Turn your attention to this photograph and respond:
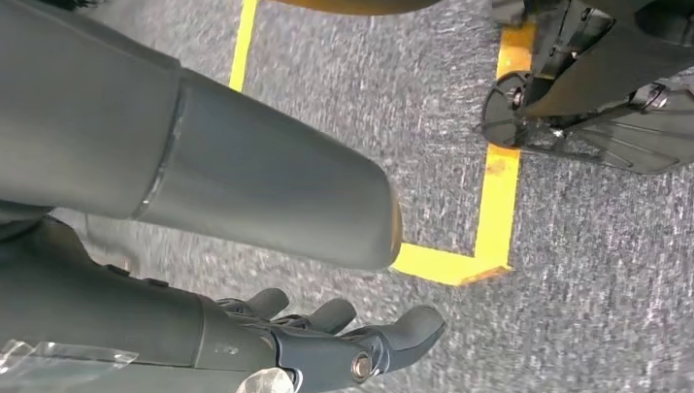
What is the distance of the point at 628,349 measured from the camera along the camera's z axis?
0.187 metres

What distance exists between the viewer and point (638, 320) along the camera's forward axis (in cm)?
18.7

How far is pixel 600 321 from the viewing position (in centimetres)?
19.4

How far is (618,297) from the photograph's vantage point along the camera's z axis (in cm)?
19.2

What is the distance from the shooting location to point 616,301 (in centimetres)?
19.2

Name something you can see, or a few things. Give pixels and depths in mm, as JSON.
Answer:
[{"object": "grey carpet", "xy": [615, 297], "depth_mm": 192}]
